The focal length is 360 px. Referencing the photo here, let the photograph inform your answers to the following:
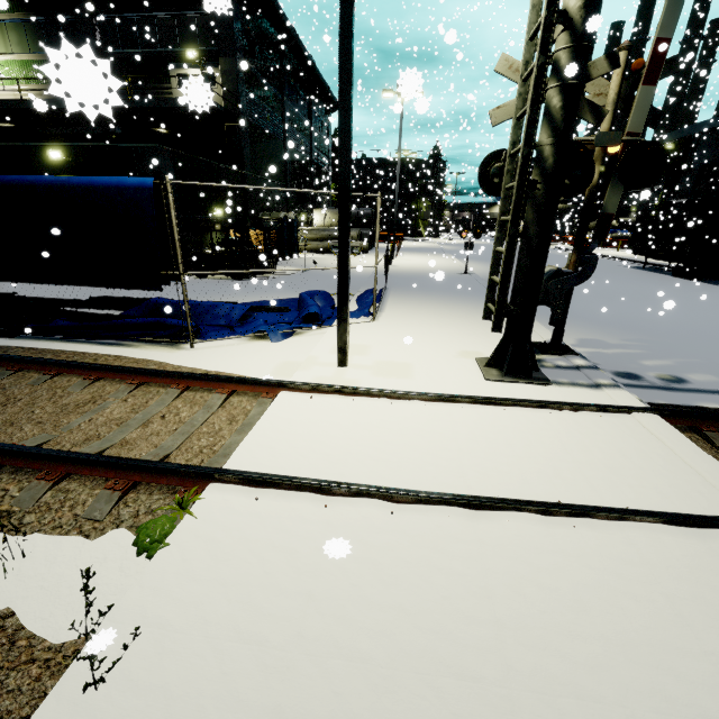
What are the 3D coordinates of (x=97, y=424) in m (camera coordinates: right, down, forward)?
(-3.35, 0.83, 4.59)

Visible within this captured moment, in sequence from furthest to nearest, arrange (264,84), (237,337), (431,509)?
(264,84), (237,337), (431,509)

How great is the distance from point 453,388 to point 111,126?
49.0 feet

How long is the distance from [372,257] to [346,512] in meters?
25.9

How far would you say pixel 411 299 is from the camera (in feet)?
40.1

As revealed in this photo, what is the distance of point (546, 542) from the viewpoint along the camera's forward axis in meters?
2.97

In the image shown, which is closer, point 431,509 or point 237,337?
point 431,509

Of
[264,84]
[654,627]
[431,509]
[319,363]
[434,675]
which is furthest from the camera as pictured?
[264,84]

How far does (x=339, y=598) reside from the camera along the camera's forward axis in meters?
2.47

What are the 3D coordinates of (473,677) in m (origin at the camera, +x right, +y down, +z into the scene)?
(0.65, 1.82, 2.05)

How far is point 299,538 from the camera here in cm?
292

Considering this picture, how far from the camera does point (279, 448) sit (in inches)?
160

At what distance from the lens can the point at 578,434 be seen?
177 inches

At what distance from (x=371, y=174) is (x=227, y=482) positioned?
6420 cm

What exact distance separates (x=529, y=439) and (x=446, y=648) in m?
2.76

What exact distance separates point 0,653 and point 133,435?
7.98ft

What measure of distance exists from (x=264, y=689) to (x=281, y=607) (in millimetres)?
450

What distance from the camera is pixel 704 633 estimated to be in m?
2.32

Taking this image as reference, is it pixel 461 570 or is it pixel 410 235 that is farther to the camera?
pixel 410 235

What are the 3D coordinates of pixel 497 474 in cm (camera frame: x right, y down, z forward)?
(143, 119, 373)

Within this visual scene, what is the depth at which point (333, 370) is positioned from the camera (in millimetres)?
6230

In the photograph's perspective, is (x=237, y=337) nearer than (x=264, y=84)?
Yes

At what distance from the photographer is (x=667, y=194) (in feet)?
109
